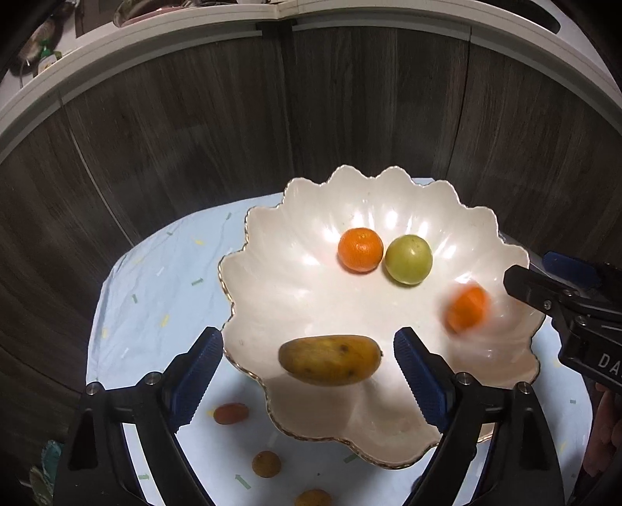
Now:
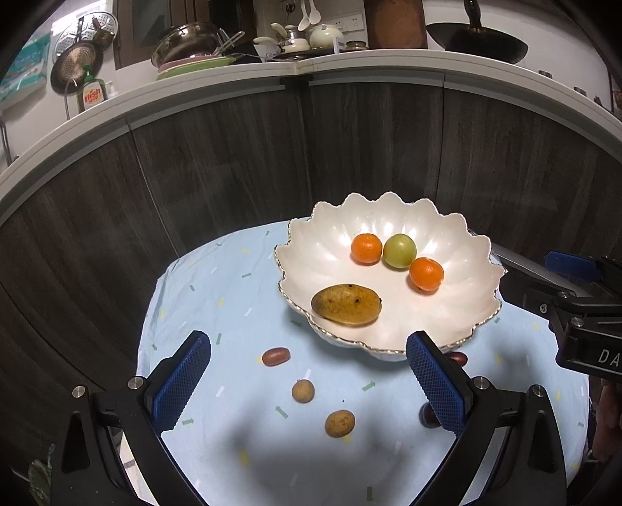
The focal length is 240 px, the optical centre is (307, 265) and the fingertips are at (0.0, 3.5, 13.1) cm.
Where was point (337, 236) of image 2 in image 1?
[320, 228]
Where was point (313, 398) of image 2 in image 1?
[279, 472]
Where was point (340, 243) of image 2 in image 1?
[323, 239]
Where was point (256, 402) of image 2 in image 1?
[211, 466]
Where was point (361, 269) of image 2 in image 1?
[352, 279]
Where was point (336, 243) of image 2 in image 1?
[317, 239]
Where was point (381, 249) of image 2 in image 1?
[381, 253]
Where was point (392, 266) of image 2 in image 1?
[396, 280]
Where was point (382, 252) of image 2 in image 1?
[382, 258]
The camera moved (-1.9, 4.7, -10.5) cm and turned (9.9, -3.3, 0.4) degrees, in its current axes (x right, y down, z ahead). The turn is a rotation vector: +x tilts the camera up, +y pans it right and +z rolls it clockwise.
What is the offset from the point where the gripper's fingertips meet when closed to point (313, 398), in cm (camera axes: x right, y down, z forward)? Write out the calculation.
Same point in image 1: (279, 472)
Lens distortion: too large to triangulate
Estimated depth ~ 21.0 cm
Right of the camera ~ 0.6 cm
Down from the camera ~ 13.2 cm
From the fingertips = (right, down, depth) - fingertips = (0.6, 13.2, 21.0) - (0.0, 3.5, 13.1) = (0.6, 9.7, 7.9) cm
Between the fingers? no
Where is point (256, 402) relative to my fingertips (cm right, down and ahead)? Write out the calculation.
Same point in image 1: (211, 466)
Lens distortion: too large to triangulate
Estimated depth ~ 21.0 cm
Right of the camera ~ -5.2 cm
Down from the camera ~ 13.9 cm
From the fingertips = (right, down, depth) - fingertips = (-5.2, 13.9, 21.0) - (0.0, 3.5, 13.1) = (-5.2, 10.4, 7.9) cm
Between the fingers? no
